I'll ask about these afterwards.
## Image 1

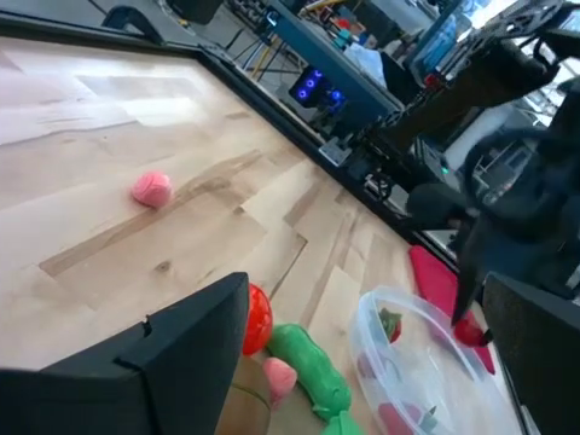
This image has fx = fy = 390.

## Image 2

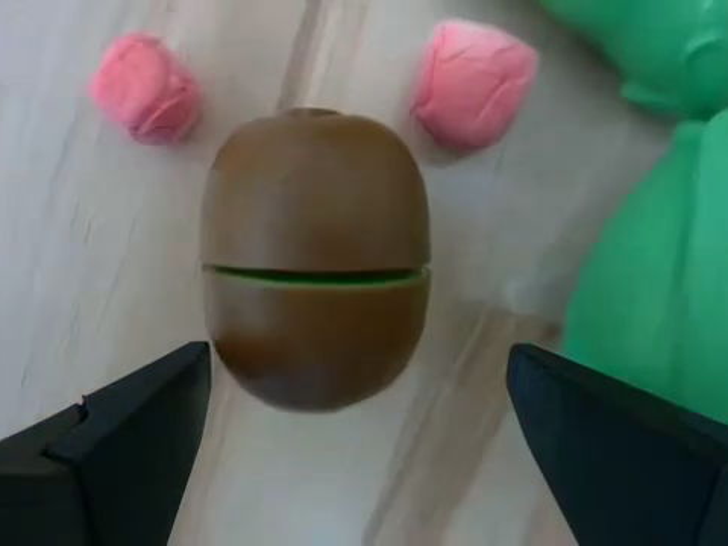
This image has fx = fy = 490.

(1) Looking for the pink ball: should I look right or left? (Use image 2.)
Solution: Right
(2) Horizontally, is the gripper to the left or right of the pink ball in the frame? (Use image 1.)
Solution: Right
